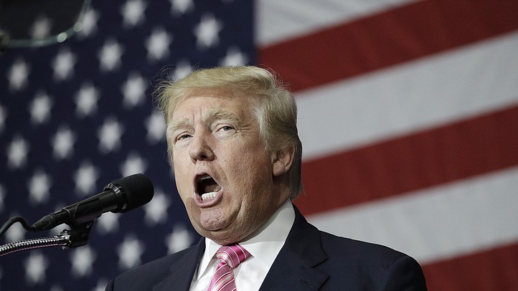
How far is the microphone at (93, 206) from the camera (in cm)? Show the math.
Opposite edges: (31, 227), (152, 183)
Physical size across the line of sight ≈ 16.9 cm
Apparent size = √((152 − 31)² + (227 − 183)²) = 129 px
Focal length ≈ 4260 px
Depth = focal length × physical size ÷ apparent size = 4260 × 16.9 ÷ 129 = 558.1 cm
